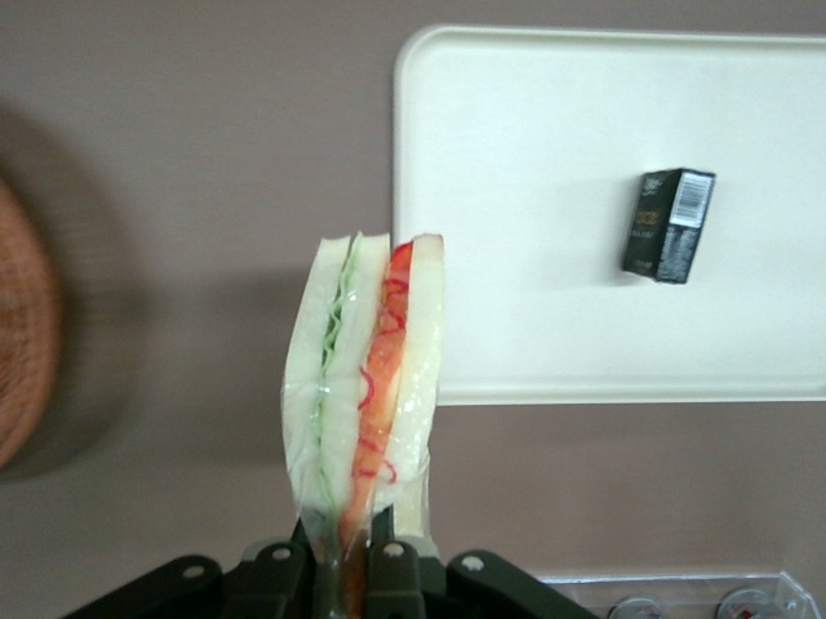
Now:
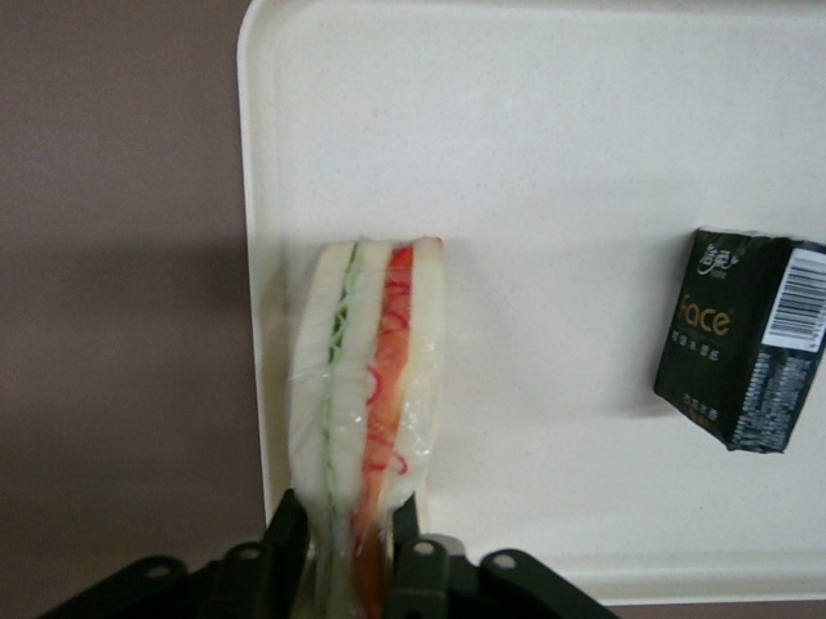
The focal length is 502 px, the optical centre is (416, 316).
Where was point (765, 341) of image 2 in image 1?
[671, 221]
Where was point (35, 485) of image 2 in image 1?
[258, 327]
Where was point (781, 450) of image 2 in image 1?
[683, 282]
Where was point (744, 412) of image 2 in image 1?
[662, 260]
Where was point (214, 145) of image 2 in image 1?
[375, 125]
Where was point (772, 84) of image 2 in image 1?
[684, 91]
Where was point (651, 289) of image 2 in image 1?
[619, 208]
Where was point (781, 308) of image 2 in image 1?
[680, 204]
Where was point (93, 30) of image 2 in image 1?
[315, 63]
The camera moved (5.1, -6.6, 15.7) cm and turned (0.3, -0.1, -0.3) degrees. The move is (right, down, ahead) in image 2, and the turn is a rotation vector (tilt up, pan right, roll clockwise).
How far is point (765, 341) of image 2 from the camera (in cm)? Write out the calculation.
Same point in image 1: (671, 221)
Lens distortion: small
With the camera's turn undone = (671, 221) rotated by (-0.3, 0.1, 0.3) degrees = (672, 225)
Shift in y = 225 − 341 = -116 px
Pixels from centre = 225 − 316 = -91 px
Depth = (focal length × move down − pixels from centre × move ahead) / shift = (502 × (-6.6) − (-91) × 15.7) / (-116) = (-3313.2 − (-1428.7)) / (-116) = -1884.5 / (-116) = 16.2 cm
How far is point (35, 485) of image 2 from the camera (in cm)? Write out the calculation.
Same point in image 1: (258, 327)
Lens distortion: small
With the camera's turn undone = (258, 327) rotated by (-0.3, 0.1, 0.3) degrees = (259, 329)
Shift in x = 259 − 35 = 224 px
Pixels from centre = 259 − 416 = -157 px
Depth = (focal length × move right − pixels from centre × move ahead) / shift = (502 × 5.1 − (-157) × 15.7) / 224 = (2560.2 − (-2464.9)) / 224 = 5025.1 / 224 = 22.4 cm
